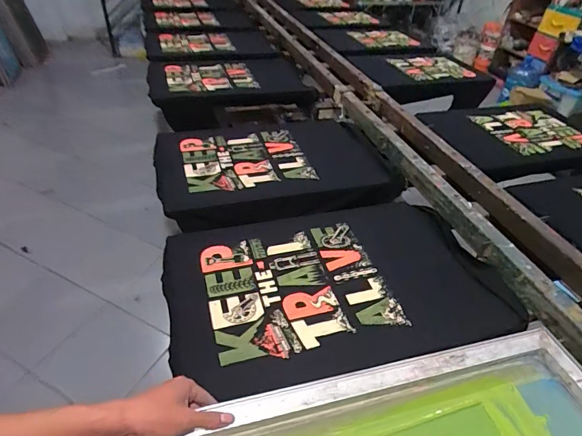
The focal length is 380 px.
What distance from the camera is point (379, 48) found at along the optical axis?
7.172 feet

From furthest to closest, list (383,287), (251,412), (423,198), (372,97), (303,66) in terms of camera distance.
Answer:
(303,66) > (372,97) > (423,198) > (383,287) > (251,412)

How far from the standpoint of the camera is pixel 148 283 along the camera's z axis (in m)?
1.908

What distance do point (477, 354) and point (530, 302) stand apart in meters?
0.227

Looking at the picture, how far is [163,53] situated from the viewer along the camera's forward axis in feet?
5.978

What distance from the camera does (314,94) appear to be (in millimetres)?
1605

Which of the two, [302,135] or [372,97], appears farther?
[372,97]

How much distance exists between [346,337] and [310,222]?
0.312m

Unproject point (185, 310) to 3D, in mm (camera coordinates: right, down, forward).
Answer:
(-195, 172, 711)

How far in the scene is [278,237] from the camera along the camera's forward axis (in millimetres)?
875

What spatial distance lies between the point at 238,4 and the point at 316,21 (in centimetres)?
51.8

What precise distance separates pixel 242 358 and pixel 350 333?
19.5cm

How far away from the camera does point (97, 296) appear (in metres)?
1.892

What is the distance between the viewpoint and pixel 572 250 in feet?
2.742

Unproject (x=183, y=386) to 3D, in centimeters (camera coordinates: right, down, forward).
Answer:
(-14.2, 22.3, 50.4)

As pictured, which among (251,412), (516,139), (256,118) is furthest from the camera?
(256,118)

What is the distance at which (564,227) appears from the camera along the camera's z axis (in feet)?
3.557

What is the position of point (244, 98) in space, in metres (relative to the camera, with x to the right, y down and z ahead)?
(-0.193, -0.492, 1.576)

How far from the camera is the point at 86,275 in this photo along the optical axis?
197.9 centimetres

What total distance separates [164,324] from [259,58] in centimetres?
135.0

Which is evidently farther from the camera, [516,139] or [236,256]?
[516,139]

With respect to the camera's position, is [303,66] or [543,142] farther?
[303,66]

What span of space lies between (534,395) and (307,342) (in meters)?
0.375
